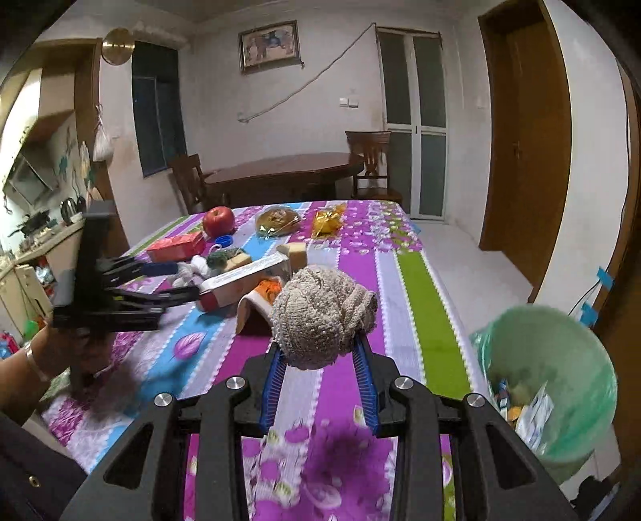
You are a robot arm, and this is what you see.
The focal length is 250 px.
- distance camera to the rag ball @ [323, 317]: 10.3 cm.
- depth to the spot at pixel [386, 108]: 190.6 cm.
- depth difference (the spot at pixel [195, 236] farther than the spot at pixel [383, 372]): 37.3 cm.
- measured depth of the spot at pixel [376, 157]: 210.0 cm.
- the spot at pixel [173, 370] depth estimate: 21.9 cm.
